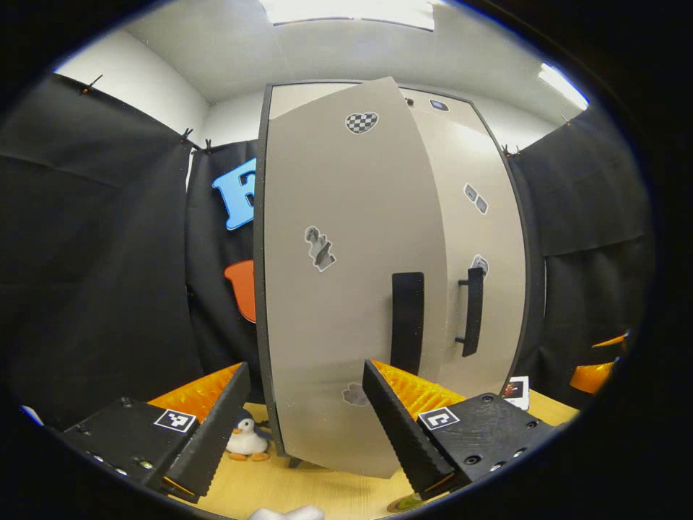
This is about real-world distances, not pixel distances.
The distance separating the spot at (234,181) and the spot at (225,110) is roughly one hundred sixteen centimetres.
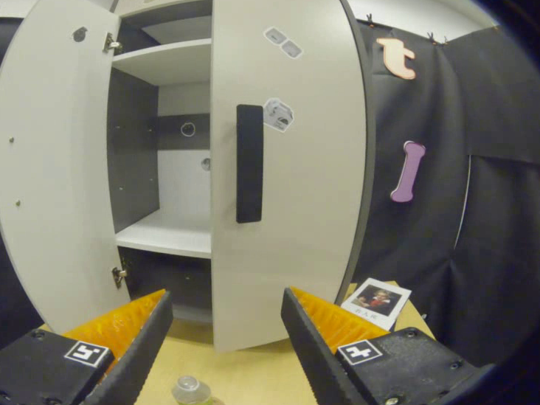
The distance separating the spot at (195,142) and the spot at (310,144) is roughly thirty-six centimetres.
